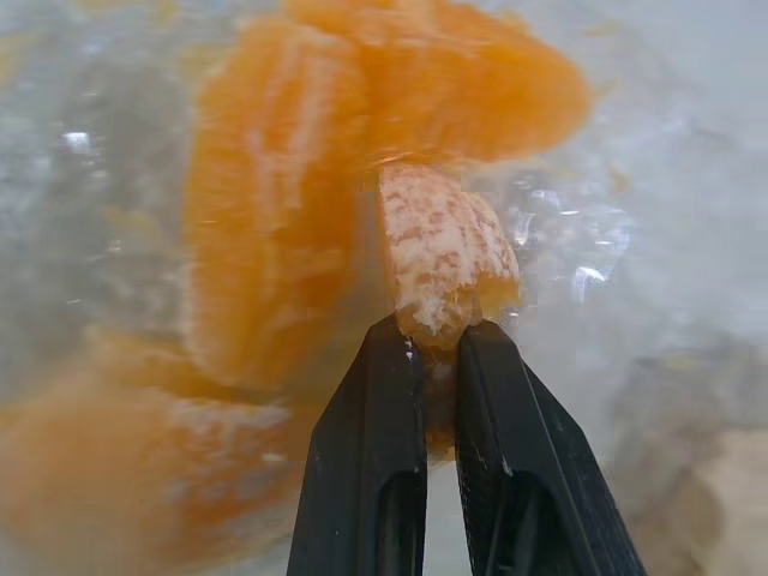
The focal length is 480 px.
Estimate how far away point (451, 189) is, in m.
0.090
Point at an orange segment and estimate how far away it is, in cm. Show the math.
Position in the image: (281, 131)
Endpoints: (250, 385), (293, 23)
Size in the image = sqrt((293 - 250)**2 + (385 - 23)**2) = 365 px
Real size ~ 6.4 cm
Distance from the camera = focal length * real size / size in the image = 480 * 6.4 / 365 = 8.4 cm
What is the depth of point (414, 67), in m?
0.088
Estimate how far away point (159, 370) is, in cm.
8.0
